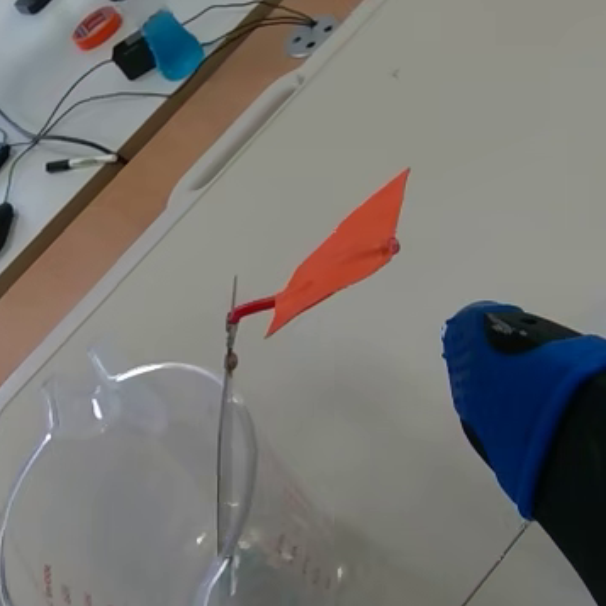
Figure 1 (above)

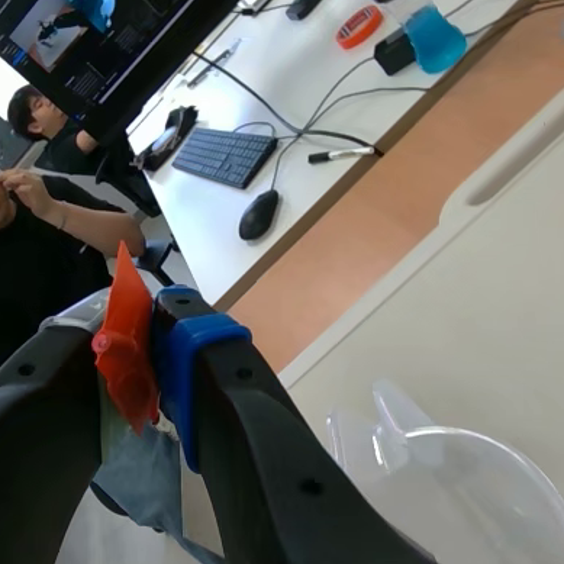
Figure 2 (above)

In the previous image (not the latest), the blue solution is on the left.
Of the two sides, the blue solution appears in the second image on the right.
